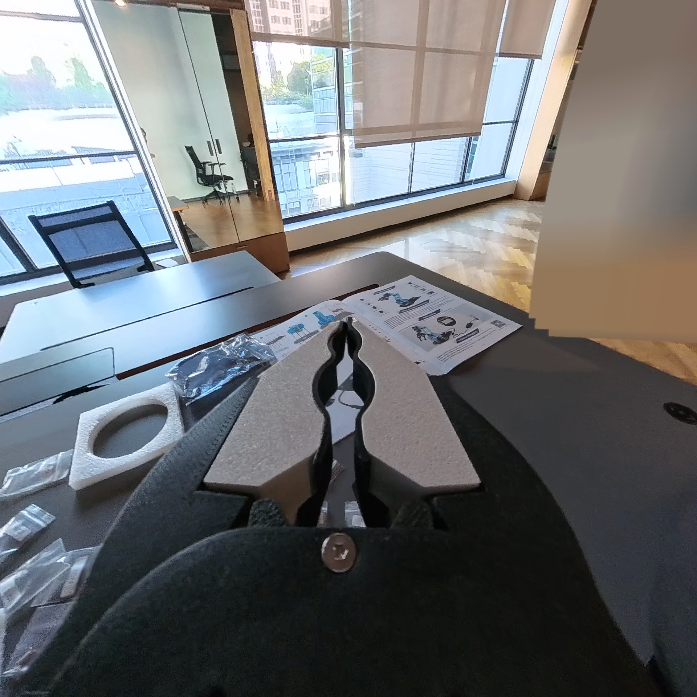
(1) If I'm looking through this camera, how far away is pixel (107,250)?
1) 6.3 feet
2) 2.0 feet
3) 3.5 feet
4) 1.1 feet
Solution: 1
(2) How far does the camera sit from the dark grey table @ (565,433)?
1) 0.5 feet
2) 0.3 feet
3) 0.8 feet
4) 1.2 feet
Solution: 4
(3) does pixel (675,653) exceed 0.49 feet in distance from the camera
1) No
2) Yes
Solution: 2
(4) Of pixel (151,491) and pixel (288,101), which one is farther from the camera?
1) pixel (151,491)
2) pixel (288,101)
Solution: 2
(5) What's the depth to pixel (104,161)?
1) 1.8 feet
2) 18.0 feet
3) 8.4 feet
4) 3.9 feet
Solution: 3
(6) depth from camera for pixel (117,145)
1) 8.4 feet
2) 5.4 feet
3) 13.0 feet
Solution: 1
